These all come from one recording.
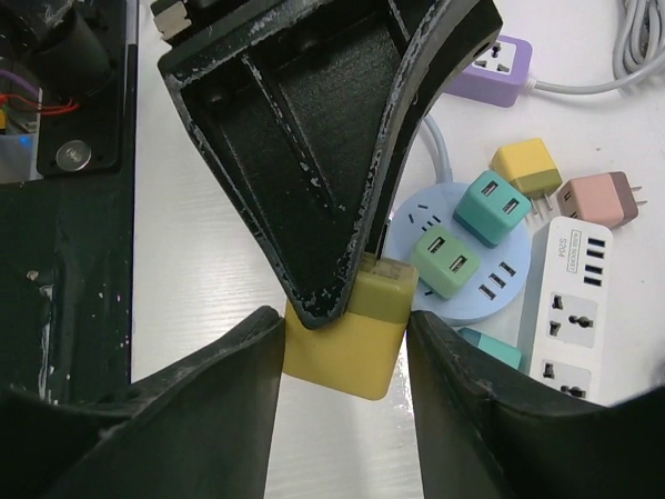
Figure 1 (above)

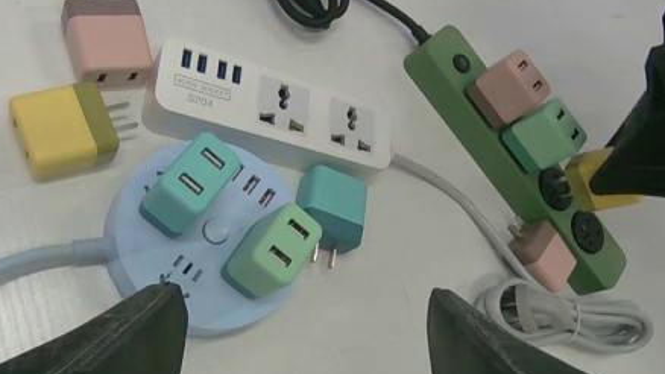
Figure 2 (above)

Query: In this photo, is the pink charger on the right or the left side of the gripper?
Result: left
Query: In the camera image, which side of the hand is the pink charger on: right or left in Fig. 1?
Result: right
